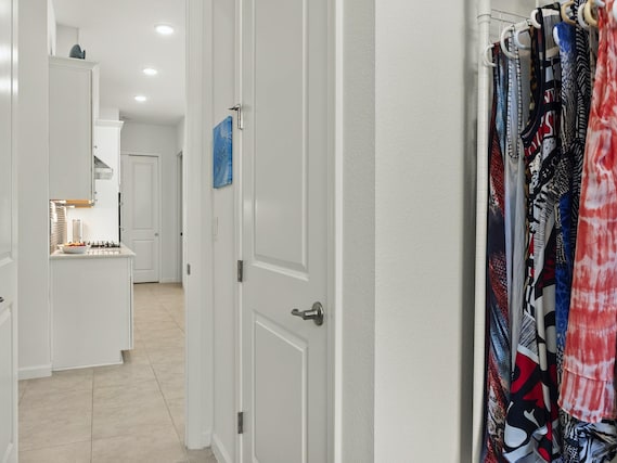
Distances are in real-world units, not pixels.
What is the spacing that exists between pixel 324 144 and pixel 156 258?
8.41 metres

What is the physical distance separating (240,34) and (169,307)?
526 centimetres

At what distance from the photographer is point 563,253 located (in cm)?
97

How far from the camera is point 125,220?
8.93 m

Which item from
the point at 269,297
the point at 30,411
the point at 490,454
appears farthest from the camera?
the point at 30,411

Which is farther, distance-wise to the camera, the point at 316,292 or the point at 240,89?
the point at 240,89

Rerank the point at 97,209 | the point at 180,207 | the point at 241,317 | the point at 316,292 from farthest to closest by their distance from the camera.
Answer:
1. the point at 180,207
2. the point at 97,209
3. the point at 241,317
4. the point at 316,292

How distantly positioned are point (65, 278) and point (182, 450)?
1999 mm

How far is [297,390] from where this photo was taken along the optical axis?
4.75ft

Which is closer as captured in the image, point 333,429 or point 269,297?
point 333,429

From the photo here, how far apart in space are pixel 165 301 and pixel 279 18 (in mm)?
6086

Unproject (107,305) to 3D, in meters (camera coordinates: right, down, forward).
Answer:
(-1.61, 0.59, 4.00)

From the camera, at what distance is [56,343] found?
3.84 meters

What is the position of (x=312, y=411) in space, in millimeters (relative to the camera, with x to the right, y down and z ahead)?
(12, 493, 1361)

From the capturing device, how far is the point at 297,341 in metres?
1.45

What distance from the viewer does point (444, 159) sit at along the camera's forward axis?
1.14 m

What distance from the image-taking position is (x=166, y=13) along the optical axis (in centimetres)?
440

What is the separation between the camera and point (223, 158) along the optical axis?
214 cm

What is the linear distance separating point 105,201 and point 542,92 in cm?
612

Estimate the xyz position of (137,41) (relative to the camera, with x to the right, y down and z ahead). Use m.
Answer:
(-1.76, -1.95, 5.10)

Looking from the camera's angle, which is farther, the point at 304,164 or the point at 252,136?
the point at 252,136

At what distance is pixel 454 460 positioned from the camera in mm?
1177

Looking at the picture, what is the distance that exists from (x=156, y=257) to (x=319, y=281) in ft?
27.3
